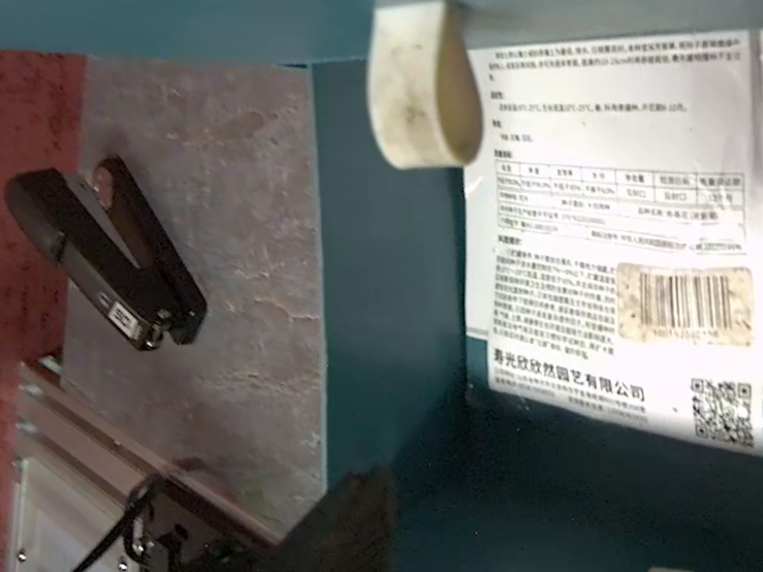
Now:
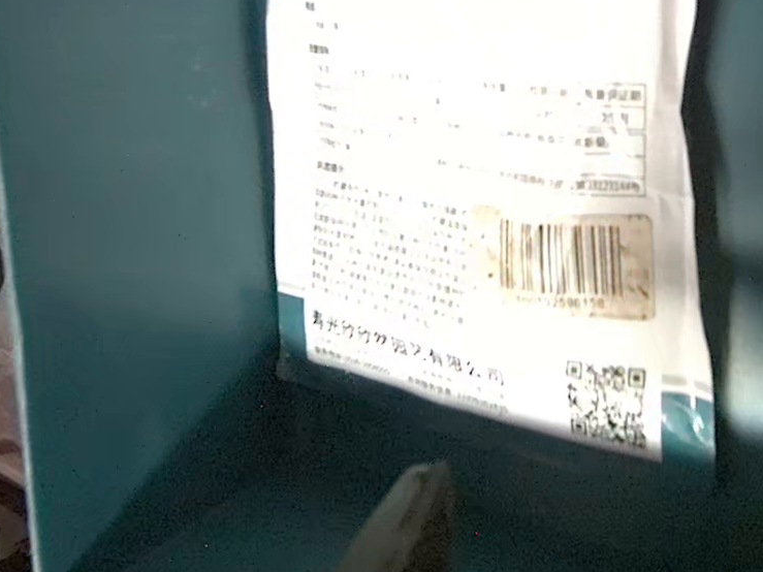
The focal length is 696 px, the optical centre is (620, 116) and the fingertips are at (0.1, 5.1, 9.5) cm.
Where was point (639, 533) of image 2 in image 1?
[751, 513]
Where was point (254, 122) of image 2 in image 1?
[453, 208]
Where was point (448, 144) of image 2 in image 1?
[600, 220]
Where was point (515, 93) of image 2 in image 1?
[650, 182]
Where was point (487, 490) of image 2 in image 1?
[631, 483]
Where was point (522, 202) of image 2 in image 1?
[656, 260]
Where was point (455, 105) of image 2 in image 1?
[605, 192]
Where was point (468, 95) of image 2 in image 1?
[614, 184]
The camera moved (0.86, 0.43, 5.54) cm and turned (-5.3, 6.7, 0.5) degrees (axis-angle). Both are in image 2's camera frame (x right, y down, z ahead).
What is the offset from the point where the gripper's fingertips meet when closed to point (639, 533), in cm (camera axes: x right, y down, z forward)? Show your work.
Same point in image 1: (751, 513)
Lens distortion: small
Corrected for the turn = (751, 513) rotated by (5.3, -6.7, -0.5) degrees = (667, 426)
Parallax in y = 426 - 533 = -107 px
Pixels from centre = 426 - 116 = 310 px
Depth = (focal length × move down - pixels from centre × move ahead) / parallax = (696 × 0.43 - 310 × 5.54) / (-107) = (299.28 - 1717.4) / (-107) = -1418.12 / (-107) = 13.3 cm
Right of the camera ≈ 0.4 cm
Down from the camera ≈ 7.5 cm
Offset = (right, down, depth) - fingertips = (0.4, 7.5, 13.3) - (0.1, 5.1, 9.5) = (0.3, 2.4, 3.8) cm
Between the fingers? no
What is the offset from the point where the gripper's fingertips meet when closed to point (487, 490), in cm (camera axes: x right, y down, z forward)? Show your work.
Same point in image 1: (631, 483)
Lens distortion: small
Corrected for the turn = (631, 483) rotated by (5.3, -6.7, -0.5) degrees = (553, 406)
Parallax in y = 406 - 490 = -84 px
Pixels from centre = 406 - 116 = 290 px
Depth = (focal length × move down - pixels from centre × move ahead) / parallax = (696 × 0.43 - 290 × 5.54) / (-84) = (299.28 - 1606.6) / (-84) = -1307.32 / (-84) = 15.6 cm
Right of the camera ≈ -3.0 cm
Down from the camera ≈ 7.9 cm
Offset = (right, down, depth) - fingertips = (-3.0, 7.9, 15.6) - (0.1, 5.1, 9.5) = (-3.1, 2.8, 6.1) cm
Between the fingers? no
